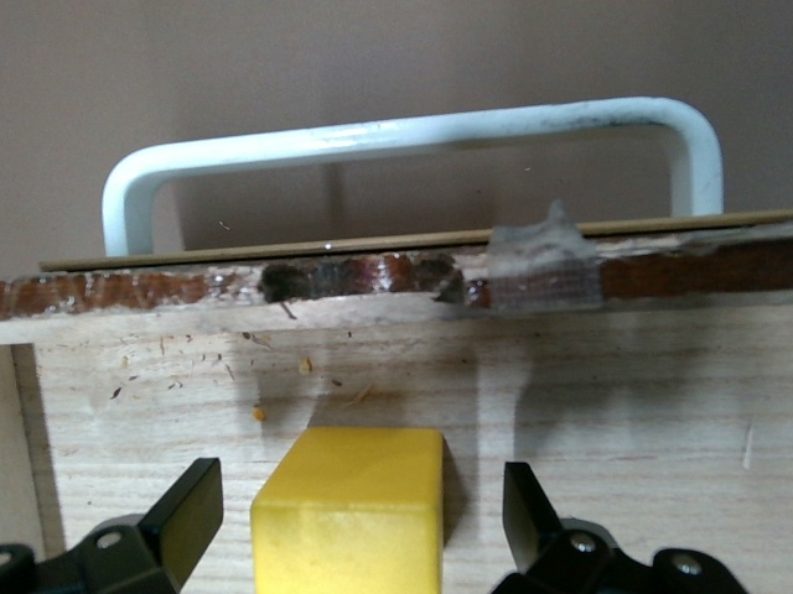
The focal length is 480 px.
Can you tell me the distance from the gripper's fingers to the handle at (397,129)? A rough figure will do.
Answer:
About 4 inches.
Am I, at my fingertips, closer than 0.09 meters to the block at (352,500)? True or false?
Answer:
True
